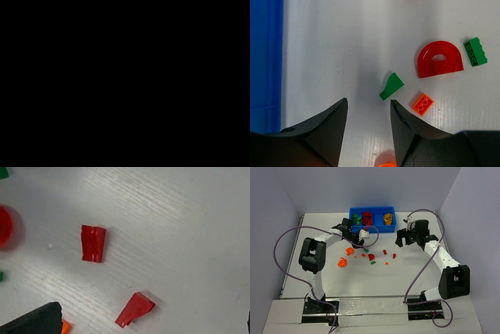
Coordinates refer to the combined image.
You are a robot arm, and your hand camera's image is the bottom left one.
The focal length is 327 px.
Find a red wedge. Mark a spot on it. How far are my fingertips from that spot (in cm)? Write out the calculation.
Where the fingertips would meet: at (153, 310), depth ≈ 14.9 cm
Red wedge: at (135, 309), depth ≈ 28.2 cm
Forward = object depth - fingertip depth = 28.2 - 14.9 = 13.3 cm
Right of the fingertips ≈ -2.1 cm
Down from the fingertips ≈ 1.5 cm
Total distance = √(forward² + right² + down²) = √(13.3² + (-2.1)² + 1.5²) = 13.5 cm
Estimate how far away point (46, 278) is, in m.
0.31
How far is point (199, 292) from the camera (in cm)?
28.6
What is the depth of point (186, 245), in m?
0.29
